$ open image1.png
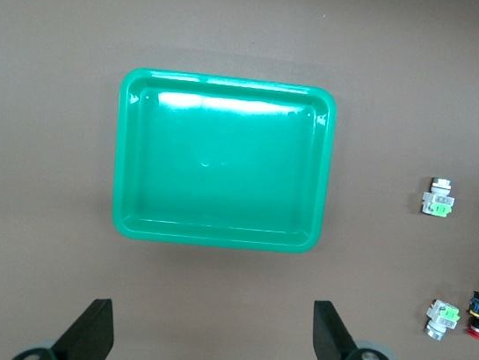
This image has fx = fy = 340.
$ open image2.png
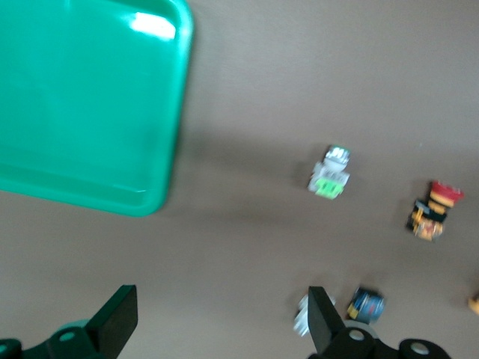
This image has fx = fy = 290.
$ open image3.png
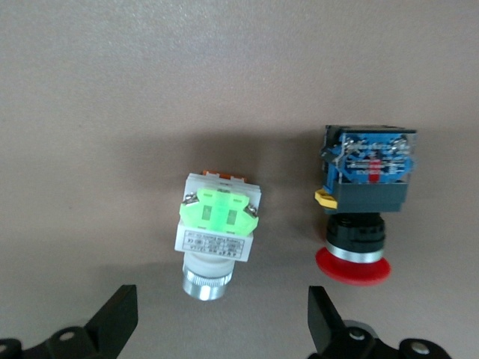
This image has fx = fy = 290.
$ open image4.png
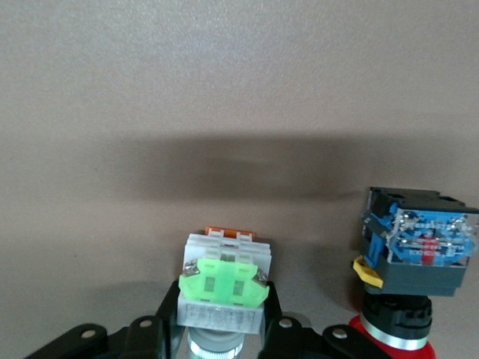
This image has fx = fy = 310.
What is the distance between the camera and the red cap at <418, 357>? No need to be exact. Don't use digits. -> fourteen centimetres
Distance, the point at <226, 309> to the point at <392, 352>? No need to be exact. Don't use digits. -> eight centimetres
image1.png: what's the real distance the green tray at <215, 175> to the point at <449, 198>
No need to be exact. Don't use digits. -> thirty-nine centimetres
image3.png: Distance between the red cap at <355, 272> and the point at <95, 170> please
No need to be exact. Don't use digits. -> fifteen centimetres
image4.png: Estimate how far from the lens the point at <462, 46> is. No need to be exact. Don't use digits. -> twelve centimetres
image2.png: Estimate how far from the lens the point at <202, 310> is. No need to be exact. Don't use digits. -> forty-five centimetres
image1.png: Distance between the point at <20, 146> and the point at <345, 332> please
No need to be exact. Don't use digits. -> fifty-eight centimetres
